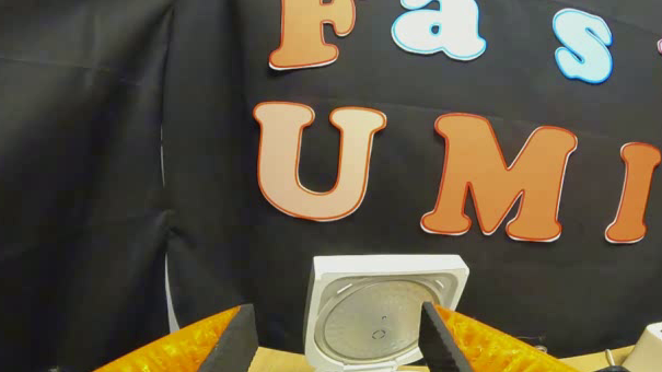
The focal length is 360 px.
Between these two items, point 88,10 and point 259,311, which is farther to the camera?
point 259,311

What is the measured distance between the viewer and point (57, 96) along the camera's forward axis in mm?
537

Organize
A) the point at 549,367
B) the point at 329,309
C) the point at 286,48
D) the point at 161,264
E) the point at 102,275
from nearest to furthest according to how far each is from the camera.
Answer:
the point at 549,367 → the point at 329,309 → the point at 102,275 → the point at 286,48 → the point at 161,264

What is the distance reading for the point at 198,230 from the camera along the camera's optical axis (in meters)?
0.962

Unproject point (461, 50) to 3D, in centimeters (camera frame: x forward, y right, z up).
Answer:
(75.6, 31.9, 37.4)

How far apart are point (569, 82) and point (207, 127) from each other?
0.981 meters

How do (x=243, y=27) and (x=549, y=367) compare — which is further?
(x=243, y=27)

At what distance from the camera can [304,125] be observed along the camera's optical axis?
853 millimetres

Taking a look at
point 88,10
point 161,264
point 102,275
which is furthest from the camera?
point 161,264

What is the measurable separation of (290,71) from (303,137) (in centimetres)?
19.9

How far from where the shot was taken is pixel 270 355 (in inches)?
32.40

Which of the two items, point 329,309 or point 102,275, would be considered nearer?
point 329,309

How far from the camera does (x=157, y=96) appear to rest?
2.897ft

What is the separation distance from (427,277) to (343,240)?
1.303 feet

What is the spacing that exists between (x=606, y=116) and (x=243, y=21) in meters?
1.037

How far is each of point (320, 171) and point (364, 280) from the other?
44.2cm

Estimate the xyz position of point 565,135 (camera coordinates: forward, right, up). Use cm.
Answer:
(71.2, 57.5, 13.5)

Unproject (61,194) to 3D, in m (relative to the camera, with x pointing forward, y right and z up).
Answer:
(0.579, -0.569, -0.028)

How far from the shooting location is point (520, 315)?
2.541 feet

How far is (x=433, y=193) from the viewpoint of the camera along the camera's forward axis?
2.605ft

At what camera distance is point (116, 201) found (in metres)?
0.760

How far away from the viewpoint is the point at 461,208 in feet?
2.567
